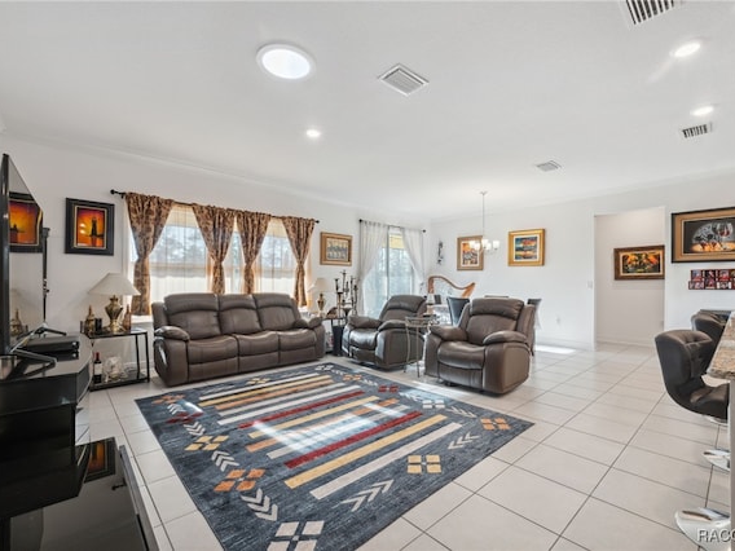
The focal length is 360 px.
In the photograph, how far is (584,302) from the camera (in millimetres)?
6094

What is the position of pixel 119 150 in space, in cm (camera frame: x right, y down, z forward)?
(-291, -147, 438)

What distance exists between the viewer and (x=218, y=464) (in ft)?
7.70

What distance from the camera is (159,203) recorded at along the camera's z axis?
4.72 m

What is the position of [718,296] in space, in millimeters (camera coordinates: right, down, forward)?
(4734, 290, 4719)

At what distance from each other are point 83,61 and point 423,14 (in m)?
2.37

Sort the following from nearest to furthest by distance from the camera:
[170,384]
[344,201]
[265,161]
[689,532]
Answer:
1. [689,532]
2. [170,384]
3. [265,161]
4. [344,201]

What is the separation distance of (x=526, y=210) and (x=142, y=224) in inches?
250

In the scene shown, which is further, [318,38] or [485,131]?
[485,131]

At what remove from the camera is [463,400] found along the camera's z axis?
354cm

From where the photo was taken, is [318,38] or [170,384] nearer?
[318,38]

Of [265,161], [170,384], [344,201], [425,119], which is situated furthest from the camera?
[344,201]

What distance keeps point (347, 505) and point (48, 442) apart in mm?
1366

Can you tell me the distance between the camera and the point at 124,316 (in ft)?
14.7

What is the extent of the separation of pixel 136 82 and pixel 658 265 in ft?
26.4

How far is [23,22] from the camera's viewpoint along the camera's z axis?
224 cm

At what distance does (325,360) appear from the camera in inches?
209

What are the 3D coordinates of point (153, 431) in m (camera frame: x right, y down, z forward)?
(-1.64, 1.20, 2.85)

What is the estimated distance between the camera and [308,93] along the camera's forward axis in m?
2.94

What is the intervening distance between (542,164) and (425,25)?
3115 millimetres

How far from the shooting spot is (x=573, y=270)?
20.4 feet

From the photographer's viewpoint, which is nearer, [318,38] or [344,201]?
[318,38]

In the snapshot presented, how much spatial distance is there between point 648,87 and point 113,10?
3665 mm
